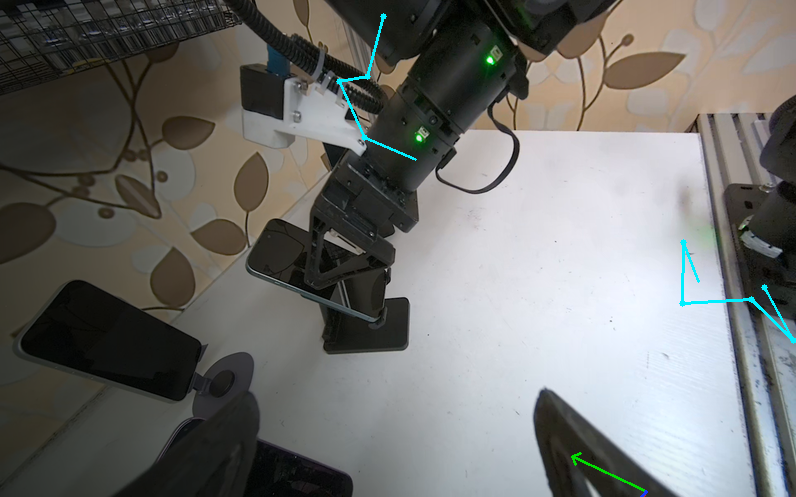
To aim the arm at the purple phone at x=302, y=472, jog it 0.073 m left and 0.157 m down.
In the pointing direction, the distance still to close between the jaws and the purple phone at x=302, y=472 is 0.060 m.
